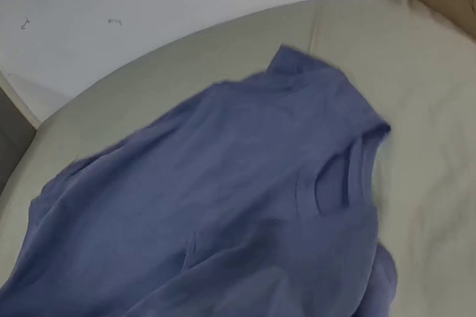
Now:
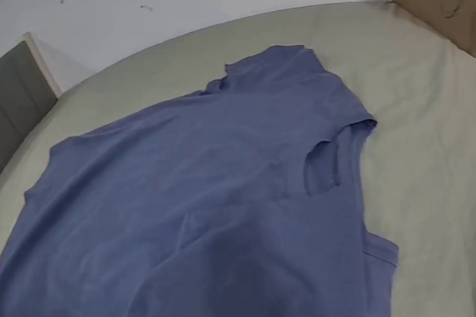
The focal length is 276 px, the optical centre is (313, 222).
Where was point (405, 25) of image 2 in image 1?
[428, 25]
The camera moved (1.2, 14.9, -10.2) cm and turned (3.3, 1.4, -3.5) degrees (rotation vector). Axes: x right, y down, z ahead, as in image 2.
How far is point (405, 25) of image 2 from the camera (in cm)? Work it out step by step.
Match in image 1: (428, 25)
Lens distortion: too large to triangulate
Estimated depth: about 59.5 cm
